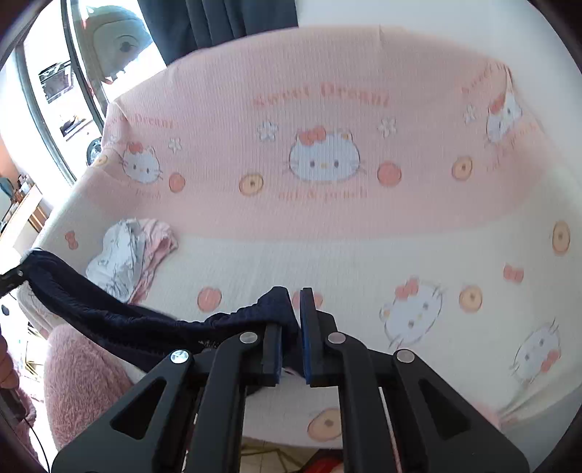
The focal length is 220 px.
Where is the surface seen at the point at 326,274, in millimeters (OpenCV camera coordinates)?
(67, 60, 397)

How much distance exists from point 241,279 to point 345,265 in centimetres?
19.7

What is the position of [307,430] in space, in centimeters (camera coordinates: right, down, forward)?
(2.7, 27.8, 23.9)

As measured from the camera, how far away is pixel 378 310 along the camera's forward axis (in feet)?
1.091

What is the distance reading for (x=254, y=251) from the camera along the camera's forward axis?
46.1cm

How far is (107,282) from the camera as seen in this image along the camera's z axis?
408mm

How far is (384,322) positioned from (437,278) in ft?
0.444

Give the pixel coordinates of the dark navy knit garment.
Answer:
(120, 320)

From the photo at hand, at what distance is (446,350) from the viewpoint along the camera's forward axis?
0.845 ft

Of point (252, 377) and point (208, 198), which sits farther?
point (208, 198)

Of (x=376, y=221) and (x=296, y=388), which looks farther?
(x=376, y=221)

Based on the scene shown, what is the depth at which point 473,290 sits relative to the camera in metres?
0.305

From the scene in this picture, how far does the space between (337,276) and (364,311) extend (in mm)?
82

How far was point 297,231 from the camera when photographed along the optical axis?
0.475 m

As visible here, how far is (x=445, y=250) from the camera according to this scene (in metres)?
0.373

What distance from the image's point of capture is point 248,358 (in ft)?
0.242

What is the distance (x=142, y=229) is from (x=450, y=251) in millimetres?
722

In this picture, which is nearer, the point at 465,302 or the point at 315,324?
the point at 315,324
